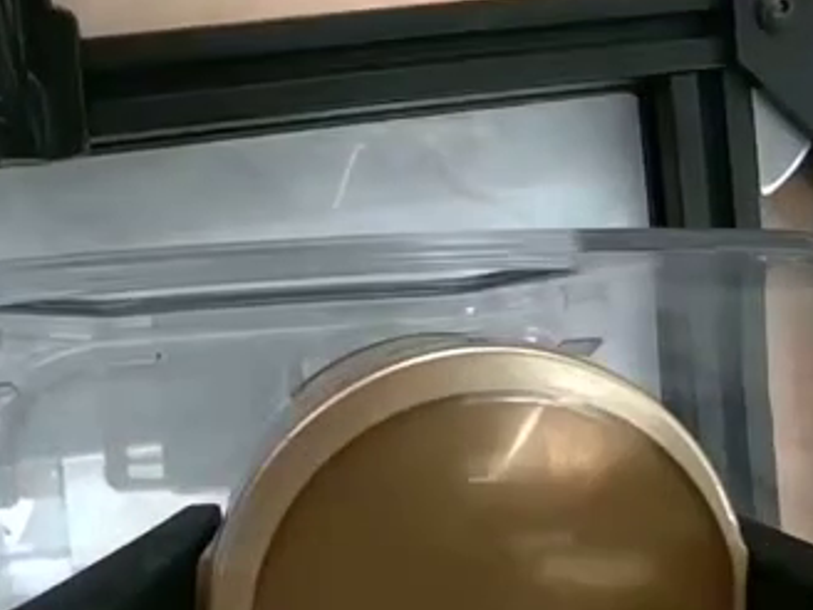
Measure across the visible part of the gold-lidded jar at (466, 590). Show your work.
Real span ≈ 5.8 cm
Edge pixels: (204, 590), (744, 590)
Span in the image = 744 − 204 = 540 px
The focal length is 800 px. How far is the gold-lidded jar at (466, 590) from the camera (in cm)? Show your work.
Distance = focal length × real span ÷ span in the image = 800 × 5.8 ÷ 540 = 8.6 cm
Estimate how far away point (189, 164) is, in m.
0.186
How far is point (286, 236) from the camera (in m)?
0.190
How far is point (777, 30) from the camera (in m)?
0.179
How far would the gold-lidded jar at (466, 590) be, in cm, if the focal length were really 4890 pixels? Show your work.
Distance = focal length × real span ÷ span in the image = 4890 × 5.8 ÷ 540 = 52.5 cm
